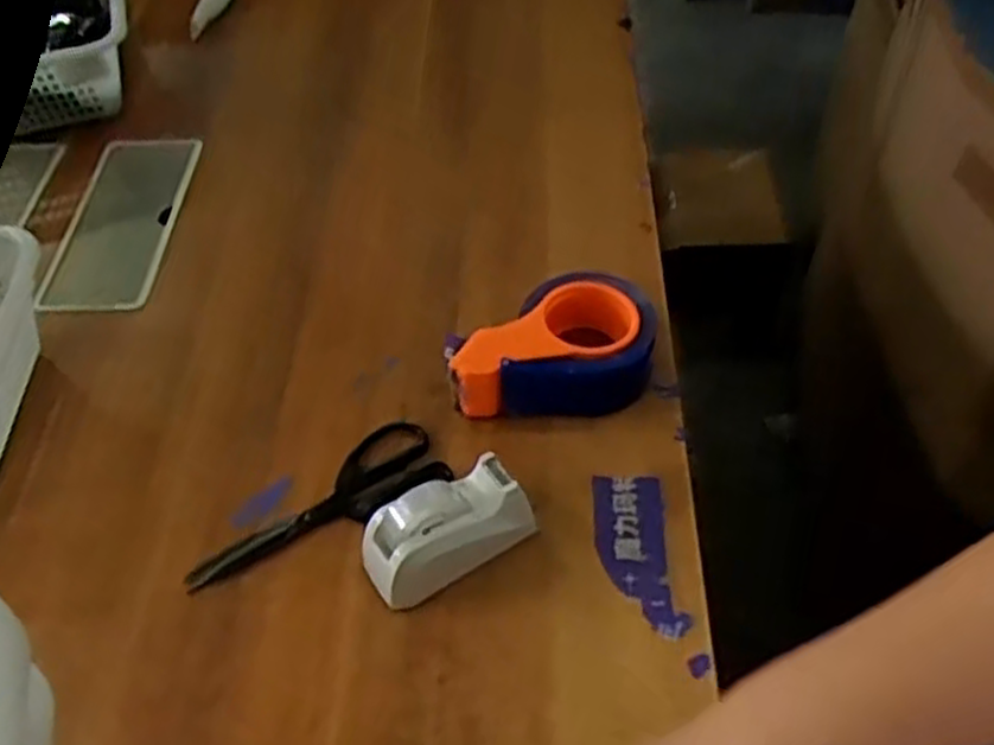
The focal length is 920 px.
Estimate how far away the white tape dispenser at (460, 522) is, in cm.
62.7
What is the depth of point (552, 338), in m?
0.705
